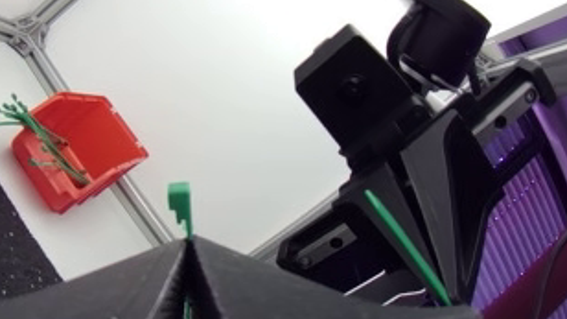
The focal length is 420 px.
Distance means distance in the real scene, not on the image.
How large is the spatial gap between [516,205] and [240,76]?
2.52 metres

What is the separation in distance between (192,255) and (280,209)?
0.77 m

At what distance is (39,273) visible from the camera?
1.359 feet

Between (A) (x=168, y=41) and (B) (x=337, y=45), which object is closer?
(B) (x=337, y=45)

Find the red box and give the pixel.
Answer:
[76,150]

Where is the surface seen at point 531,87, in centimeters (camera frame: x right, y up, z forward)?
(11.7, 3.0, 16.7)

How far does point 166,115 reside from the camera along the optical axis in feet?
2.76

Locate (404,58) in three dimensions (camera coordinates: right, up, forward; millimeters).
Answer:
(82, 65, 265)

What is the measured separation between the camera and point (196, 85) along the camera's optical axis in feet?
2.75

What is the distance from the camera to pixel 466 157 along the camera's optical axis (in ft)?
0.56

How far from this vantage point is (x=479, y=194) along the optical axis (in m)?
0.17

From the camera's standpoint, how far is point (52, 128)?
0.60 metres

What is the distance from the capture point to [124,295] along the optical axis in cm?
5.7

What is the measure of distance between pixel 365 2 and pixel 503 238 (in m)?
2.41

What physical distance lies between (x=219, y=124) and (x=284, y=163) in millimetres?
154

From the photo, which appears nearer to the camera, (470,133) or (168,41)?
(470,133)

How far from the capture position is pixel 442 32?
23.7cm

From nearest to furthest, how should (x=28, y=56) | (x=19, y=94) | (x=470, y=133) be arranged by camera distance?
(x=470, y=133), (x=19, y=94), (x=28, y=56)
